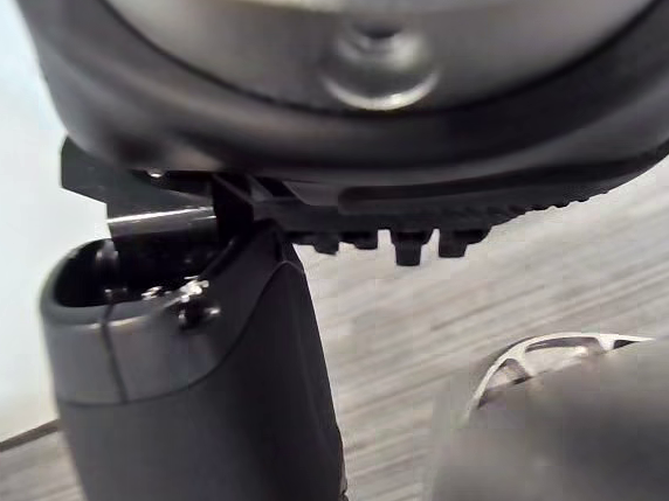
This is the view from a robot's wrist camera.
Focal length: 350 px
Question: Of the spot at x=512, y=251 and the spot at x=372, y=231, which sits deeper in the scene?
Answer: The spot at x=512, y=251

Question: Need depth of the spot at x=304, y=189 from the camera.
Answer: 69 millimetres

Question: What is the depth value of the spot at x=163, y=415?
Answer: 52 millimetres

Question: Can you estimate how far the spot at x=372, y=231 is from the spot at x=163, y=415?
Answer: 58 millimetres

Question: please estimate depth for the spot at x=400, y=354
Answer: 630 millimetres

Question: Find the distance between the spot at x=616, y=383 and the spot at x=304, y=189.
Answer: 155 millimetres

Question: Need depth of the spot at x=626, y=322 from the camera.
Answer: 522 millimetres

